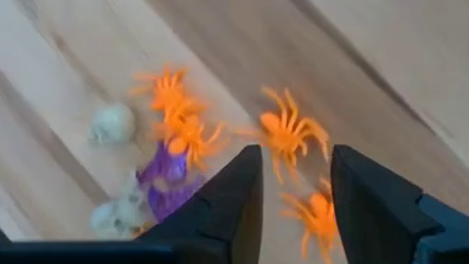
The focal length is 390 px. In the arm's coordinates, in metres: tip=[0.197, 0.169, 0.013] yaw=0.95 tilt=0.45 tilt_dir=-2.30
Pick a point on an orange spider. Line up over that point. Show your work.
Orange spider: at (283, 135)
Spot straight below the gripper: (326, 132)
Offset right in the image: about -0.015 m
Offset up in the image: about -0.003 m
Image right, in the arm's axes = (cos(yaw), sin(yaw)) = (cos(0.95), sin(0.95)) = (0.582, 0.813)
Image up, in the arm's axes = (-sin(yaw), cos(yaw)) = (-0.813, 0.582)
Move = offset right * image right + offset up * image up = -0.015 * (0.582, 0.813) + (-0.003) * (-0.813, 0.582) = (-0.006, -0.014) m
New position = tip + move = (0.197, 0.169) + (-0.006, -0.014) = (0.191, 0.155) m
Distance to move = sqrt((-0.006)^2 + (-0.014)^2) = 0.015 m
Lined up before moving (within 0.02 m)? 0.015 < 0.02, so yes
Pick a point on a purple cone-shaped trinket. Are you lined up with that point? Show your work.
Purple cone-shaped trinket: at (167, 166)
Spot straight below the gripper: (326, 132)
Offset right in the image: about -0.063 m
Offset up in the image: about -0.024 m
Image right, in the arm's axes = (cos(yaw), sin(yaw)) = (cos(0.95), sin(0.95)) = (0.582, 0.813)
Image up, in the arm's axes = (-sin(yaw), cos(yaw)) = (-0.813, 0.582)
Move = offset right * image right + offset up * image up = -0.063 * (0.582, 0.813) + (-0.024) * (-0.813, 0.582) = (-0.017, -0.065) m
New position = tip + move = (0.197, 0.169) + (-0.017, -0.065) = (0.180, 0.104) m
Distance to move = sqrt((-0.017)^2 + (-0.065)^2) = 0.067 m
Lined up (within 0.02 m)? 0.067 >= 0.02, so no
